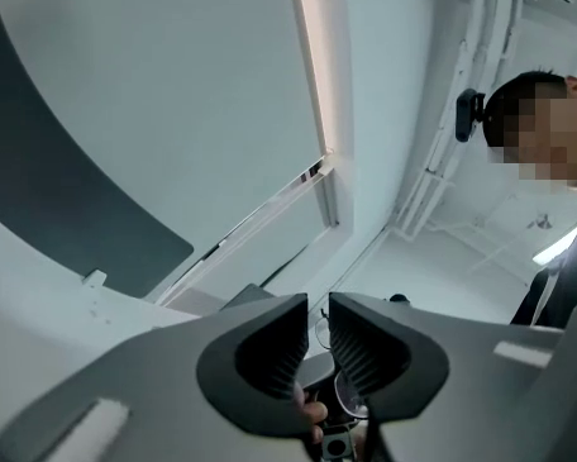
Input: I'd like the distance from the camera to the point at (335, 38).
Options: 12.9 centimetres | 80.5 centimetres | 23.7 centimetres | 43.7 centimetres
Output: 43.7 centimetres
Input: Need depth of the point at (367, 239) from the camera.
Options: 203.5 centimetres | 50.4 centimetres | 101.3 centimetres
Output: 203.5 centimetres
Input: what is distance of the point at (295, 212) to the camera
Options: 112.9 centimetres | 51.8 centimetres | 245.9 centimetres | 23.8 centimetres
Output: 112.9 centimetres
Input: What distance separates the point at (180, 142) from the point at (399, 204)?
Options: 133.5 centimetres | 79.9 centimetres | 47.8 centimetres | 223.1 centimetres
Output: 223.1 centimetres
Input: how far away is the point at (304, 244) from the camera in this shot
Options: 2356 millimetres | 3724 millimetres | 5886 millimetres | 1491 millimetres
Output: 1491 millimetres
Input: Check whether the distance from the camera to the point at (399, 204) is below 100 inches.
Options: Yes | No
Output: Yes
